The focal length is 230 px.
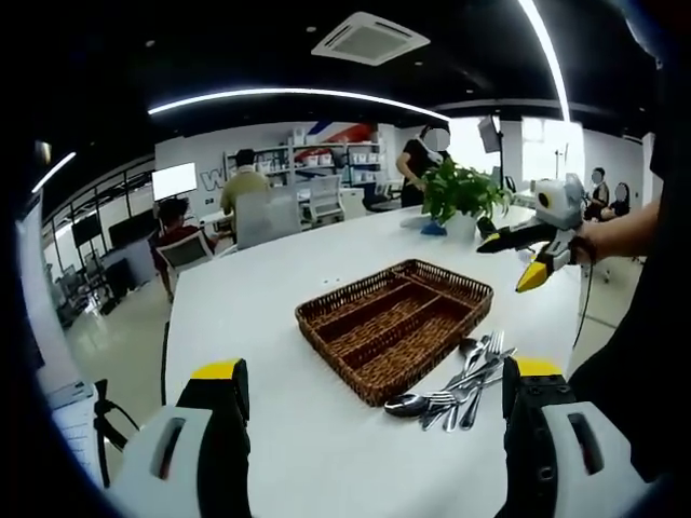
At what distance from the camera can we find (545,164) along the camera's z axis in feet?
10.55

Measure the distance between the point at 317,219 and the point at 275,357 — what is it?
9.933ft

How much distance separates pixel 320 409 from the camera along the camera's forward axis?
27.1 centimetres

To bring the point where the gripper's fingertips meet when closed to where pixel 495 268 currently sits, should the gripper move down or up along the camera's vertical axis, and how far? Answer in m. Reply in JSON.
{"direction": "up", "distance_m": 0.038}

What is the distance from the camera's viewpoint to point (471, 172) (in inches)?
30.38

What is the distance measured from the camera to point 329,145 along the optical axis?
5.77 meters

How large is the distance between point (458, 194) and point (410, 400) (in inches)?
29.15

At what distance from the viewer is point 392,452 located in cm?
20.5

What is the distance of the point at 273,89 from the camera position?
307.3cm

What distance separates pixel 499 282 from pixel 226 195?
8.360 feet

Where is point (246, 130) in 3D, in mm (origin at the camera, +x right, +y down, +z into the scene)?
(-3052, -3423, 4454)

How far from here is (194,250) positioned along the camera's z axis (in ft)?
4.78

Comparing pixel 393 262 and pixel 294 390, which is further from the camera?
pixel 393 262

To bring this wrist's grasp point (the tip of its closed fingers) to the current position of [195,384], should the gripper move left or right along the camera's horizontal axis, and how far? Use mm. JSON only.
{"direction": "left", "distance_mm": 72}

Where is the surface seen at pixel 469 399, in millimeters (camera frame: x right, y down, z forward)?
(150, 198, 263)

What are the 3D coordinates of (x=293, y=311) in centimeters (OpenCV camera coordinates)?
(-17.1, 11.1, 50.5)

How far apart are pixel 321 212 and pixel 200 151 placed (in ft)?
13.20

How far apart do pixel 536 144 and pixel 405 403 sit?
17.630ft

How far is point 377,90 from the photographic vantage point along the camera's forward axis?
4099 millimetres

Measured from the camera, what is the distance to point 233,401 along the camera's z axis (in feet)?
0.21

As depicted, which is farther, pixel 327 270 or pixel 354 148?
pixel 354 148

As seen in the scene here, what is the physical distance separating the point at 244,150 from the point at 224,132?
3604 mm

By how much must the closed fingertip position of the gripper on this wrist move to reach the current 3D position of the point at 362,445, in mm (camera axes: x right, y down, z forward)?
(-3, 176, 94)

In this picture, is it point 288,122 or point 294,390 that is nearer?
point 294,390

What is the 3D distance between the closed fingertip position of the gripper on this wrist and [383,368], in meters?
0.25

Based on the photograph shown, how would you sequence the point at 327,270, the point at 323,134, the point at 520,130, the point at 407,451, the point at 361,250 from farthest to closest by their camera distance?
the point at 323,134 → the point at 520,130 → the point at 361,250 → the point at 327,270 → the point at 407,451

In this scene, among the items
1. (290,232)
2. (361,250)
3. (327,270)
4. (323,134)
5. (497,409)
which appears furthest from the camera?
(323,134)
